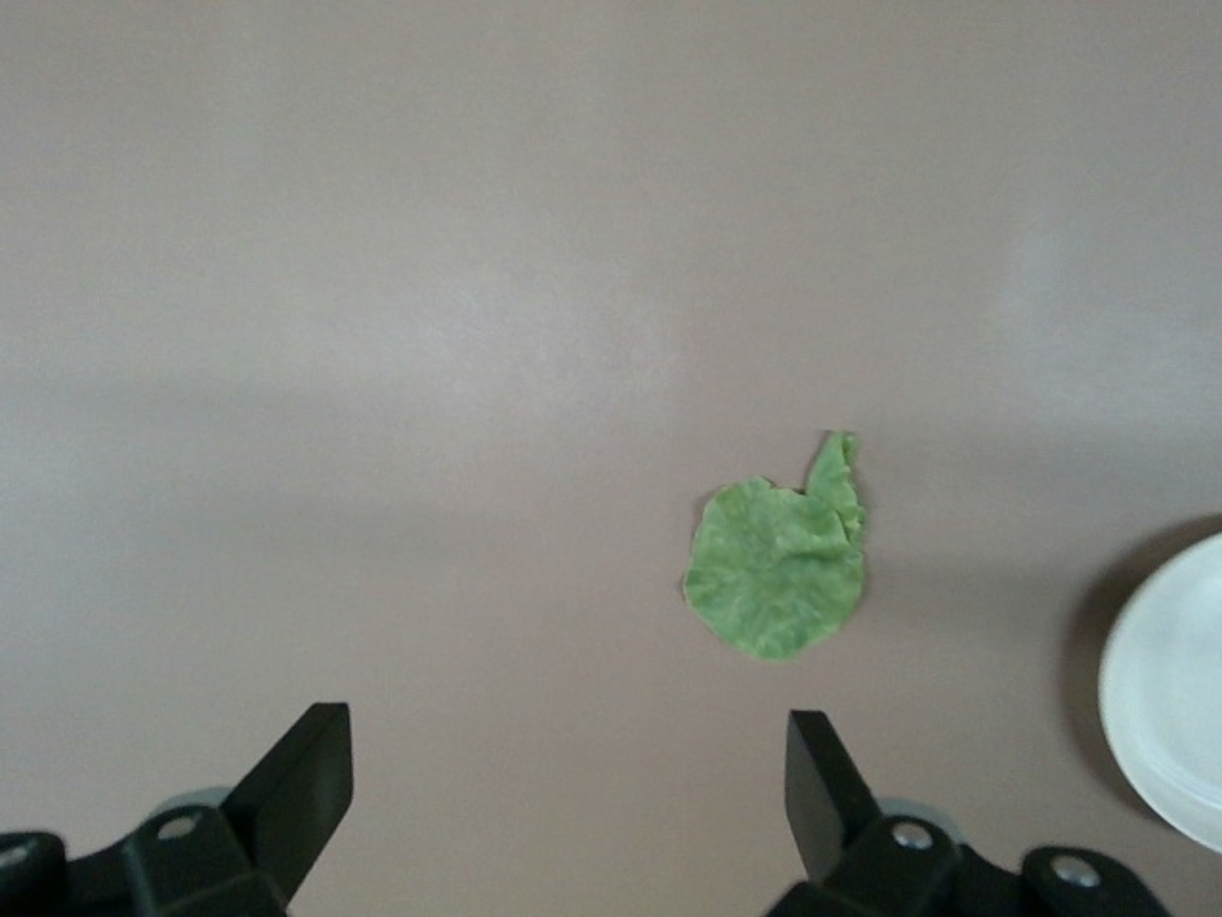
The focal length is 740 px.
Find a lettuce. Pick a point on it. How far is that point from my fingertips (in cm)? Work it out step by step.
Where the fingertips would meet: pixel (570, 746), depth ≈ 16.4 cm
Lettuce: pixel (779, 574), depth ≈ 46.4 cm
Ahead = object depth - fingertip depth = 46.4 - 16.4 = 30.0 cm
Right of the fingertips ≈ 11.3 cm
Down from the fingertips ≈ 0.5 cm
Straight-line distance = √(ahead² + right² + down²) = √(30.0² + 11.3² + 0.5²) = 32.1 cm
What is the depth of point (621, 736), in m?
0.499
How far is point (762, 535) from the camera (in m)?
0.463
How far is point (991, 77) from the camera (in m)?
0.423
